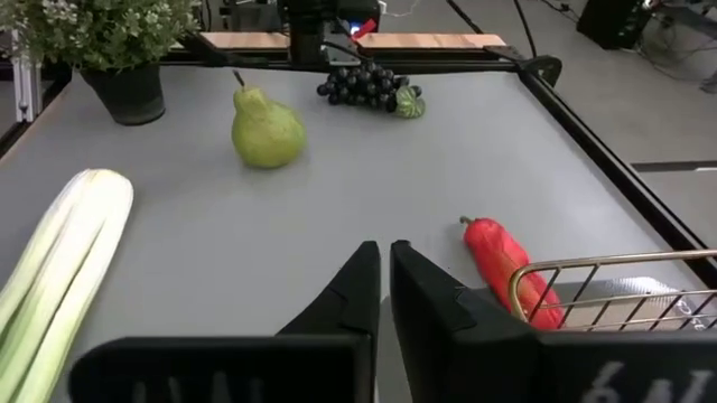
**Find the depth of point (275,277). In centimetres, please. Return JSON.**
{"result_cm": 32.3}

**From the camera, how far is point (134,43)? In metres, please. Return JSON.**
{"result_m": 0.379}

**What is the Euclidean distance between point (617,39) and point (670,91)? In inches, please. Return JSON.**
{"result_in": 29.4}

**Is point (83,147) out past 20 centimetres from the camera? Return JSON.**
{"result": true}

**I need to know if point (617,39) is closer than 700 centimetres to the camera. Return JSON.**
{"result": true}

